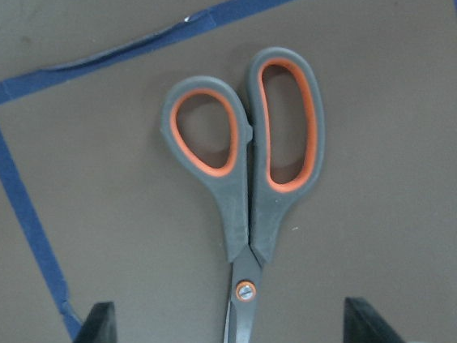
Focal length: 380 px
Prompt: In the wrist camera, up or down from the end effector centerline, how far is the scissors, in cm? Reply in plain English.
Response: In the wrist camera image, the vertical offset of the scissors from the gripper's pointing line is 2.3 cm up.

Prompt: Which direction, left or right, aligns the end effector with the scissors? Reply in plain English.
Response: In this image, the scissors sit on the gripper's right.

Prompt: Give the along-axis distance from the fingertip plane to the scissors. (Unit: cm) Reply in plain English.
Response: Ignoring sideways offset, the scissors are ahead of the fingertips along the gripper's axis by 3.3 cm.

